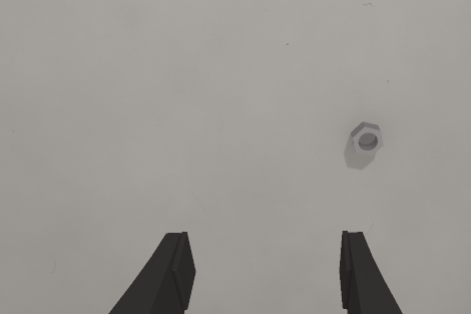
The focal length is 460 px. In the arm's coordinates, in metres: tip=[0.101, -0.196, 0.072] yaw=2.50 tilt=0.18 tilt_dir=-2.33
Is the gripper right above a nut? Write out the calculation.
Nut: at (373, 144)
Spot straight below the gripper: (273, 139)
Error right in the image: about 0.046 m
Error up in the image: about -0.001 m
Image right, in the arm's axes = (cos(yaw), sin(yaw)) = (cos(2.50), sin(2.50)) = (-0.801, 0.598)
Image up, in the arm's axes = (-sin(yaw), cos(yaw)) = (-0.598, -0.801)
Move = error right * image right + error up * image up = 0.046 * (-0.801, 0.598) + (-0.001) * (-0.598, -0.801) = (-0.036, 0.028) m
Goal = tip + move = (0.101, -0.196) + (-0.036, 0.028) = (0.065, -0.168) m
Length of the move = sqrt((-0.036)^2 + 0.028^2) = 0.046 m
Lined up (within 0.02 m)? 0.046 >= 0.02, so no
